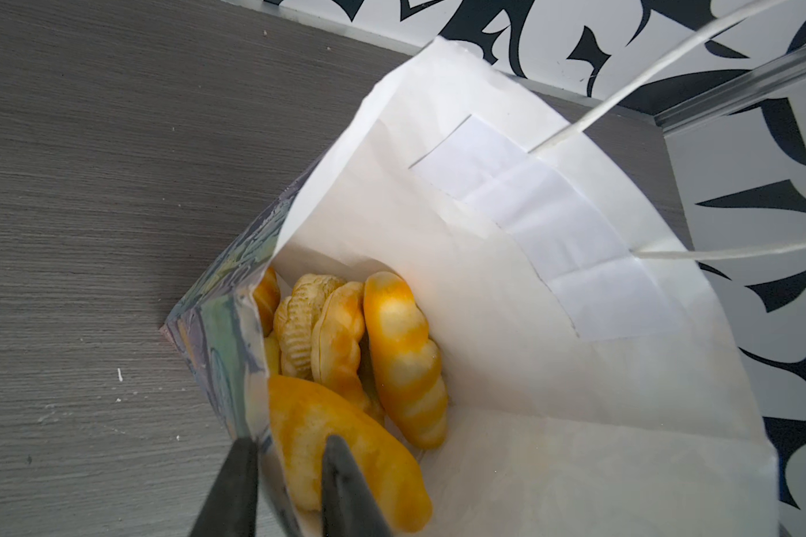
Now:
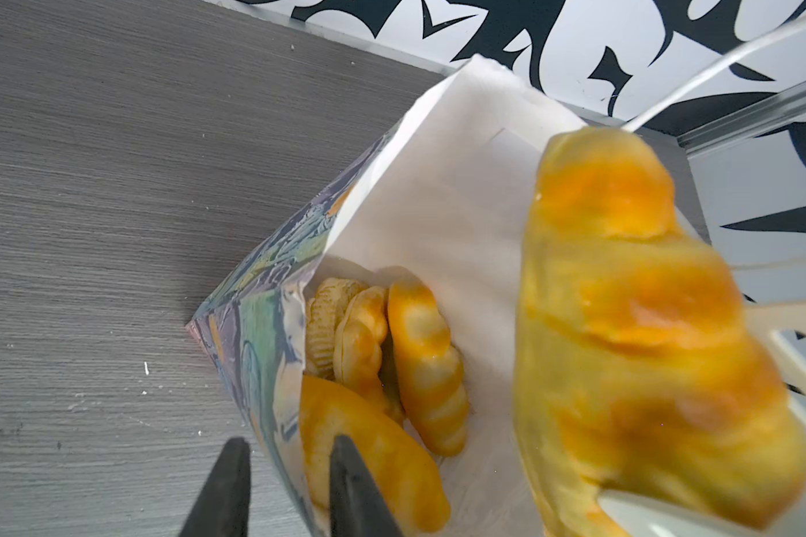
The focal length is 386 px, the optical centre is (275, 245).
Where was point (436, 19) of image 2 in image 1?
[413, 1]
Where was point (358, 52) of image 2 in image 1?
[334, 37]
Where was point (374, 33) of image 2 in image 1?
[350, 17]
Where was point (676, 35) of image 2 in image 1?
[653, 13]
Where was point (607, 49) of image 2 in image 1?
[586, 28]
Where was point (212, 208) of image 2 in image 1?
[185, 205]
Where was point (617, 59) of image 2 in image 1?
[596, 39]
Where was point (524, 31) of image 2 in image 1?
[503, 12]
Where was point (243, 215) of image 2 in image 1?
[218, 212]
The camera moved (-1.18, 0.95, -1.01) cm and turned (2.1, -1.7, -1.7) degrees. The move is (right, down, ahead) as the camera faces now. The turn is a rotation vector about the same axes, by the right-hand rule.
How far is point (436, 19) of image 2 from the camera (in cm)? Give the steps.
In image 1: (413, 1)
Lens distortion: small, but non-square pixels can throw off triangulation
Depth ≈ 44.7 cm
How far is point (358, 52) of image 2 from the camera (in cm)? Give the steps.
In image 1: (334, 37)
Lens distortion: small, but non-square pixels can throw off triangulation
Depth ≈ 48.4 cm
